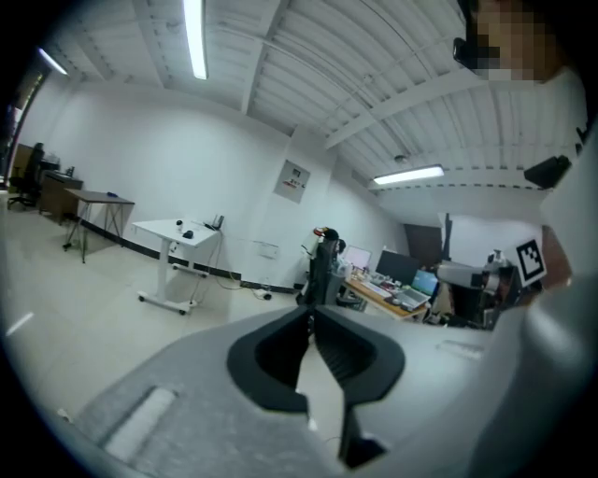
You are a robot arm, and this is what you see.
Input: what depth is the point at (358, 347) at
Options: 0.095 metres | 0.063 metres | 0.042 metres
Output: 0.063 metres
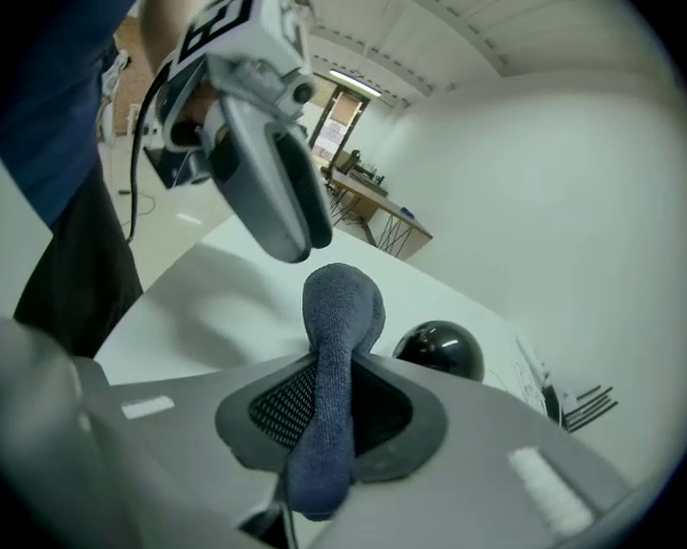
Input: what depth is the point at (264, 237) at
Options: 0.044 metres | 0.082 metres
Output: 0.082 metres
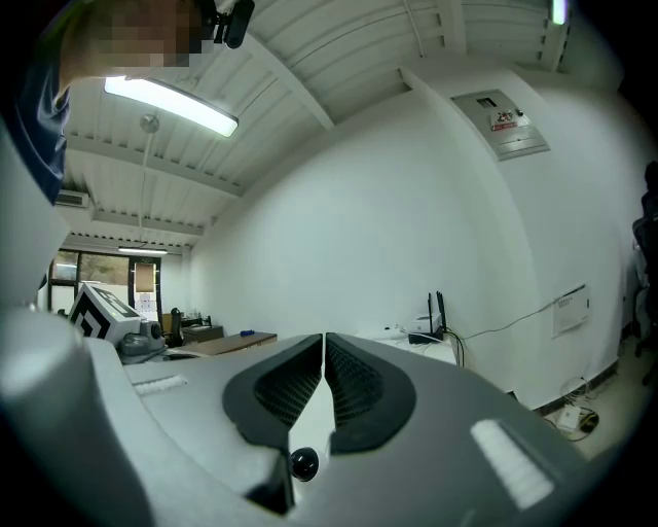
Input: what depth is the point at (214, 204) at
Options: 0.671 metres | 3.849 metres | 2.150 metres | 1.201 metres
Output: 2.150 metres
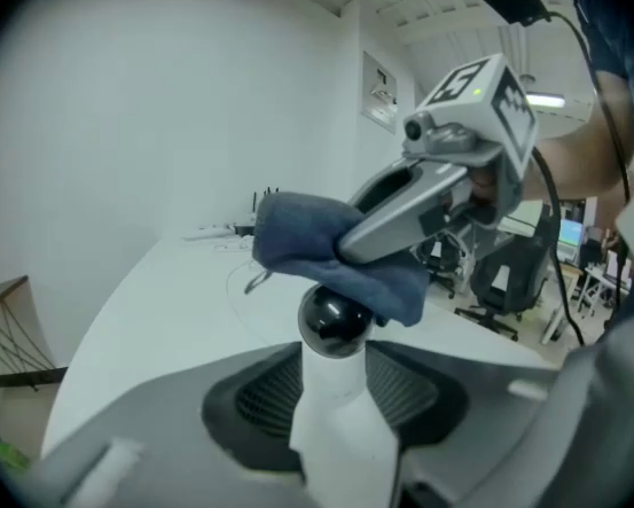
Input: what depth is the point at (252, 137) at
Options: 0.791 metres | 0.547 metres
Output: 0.791 metres
